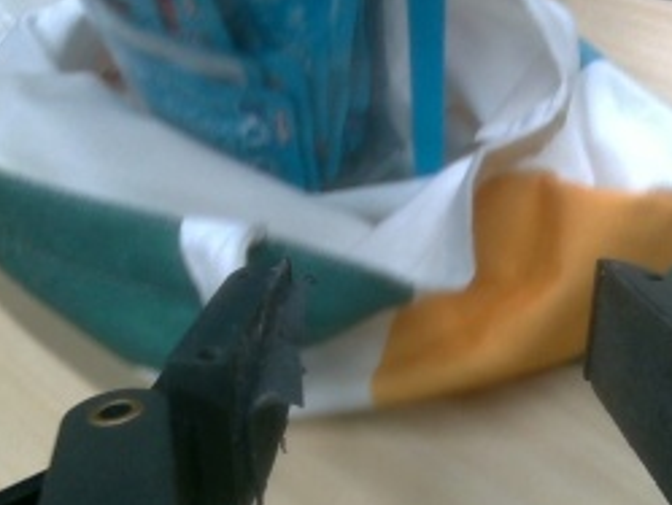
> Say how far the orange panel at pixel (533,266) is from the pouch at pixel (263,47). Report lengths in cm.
About 10.5 centimetres apart.
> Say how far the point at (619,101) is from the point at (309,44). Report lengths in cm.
About 10.7 centimetres apart.
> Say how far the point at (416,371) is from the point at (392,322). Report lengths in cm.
About 1.7 centimetres apart.
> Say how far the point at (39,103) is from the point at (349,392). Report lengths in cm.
About 15.5 centimetres apart.
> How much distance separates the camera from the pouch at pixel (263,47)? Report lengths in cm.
It's 17.4 centimetres away.
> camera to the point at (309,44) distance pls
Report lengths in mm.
Maybe 170 millimetres.
